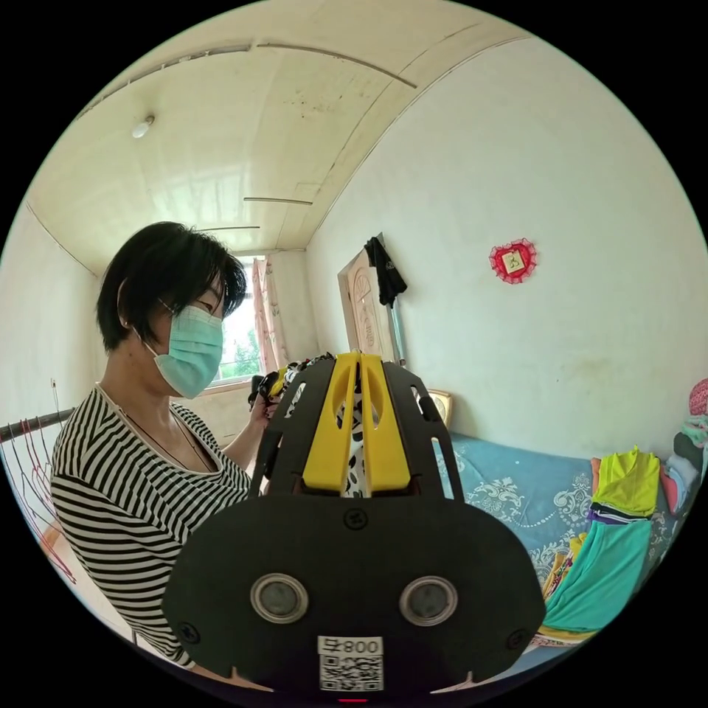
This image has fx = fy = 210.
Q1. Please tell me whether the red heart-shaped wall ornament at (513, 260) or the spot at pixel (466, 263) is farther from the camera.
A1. the spot at pixel (466, 263)

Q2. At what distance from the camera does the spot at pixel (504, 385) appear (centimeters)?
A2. 106.5 centimeters

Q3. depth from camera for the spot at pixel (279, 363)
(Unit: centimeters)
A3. 332.2 centimeters

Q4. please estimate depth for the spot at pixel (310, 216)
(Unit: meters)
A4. 2.630 meters

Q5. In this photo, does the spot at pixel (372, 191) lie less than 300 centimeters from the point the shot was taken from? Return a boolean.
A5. true

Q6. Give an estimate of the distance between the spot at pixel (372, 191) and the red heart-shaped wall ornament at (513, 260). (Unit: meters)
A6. 1.631 meters

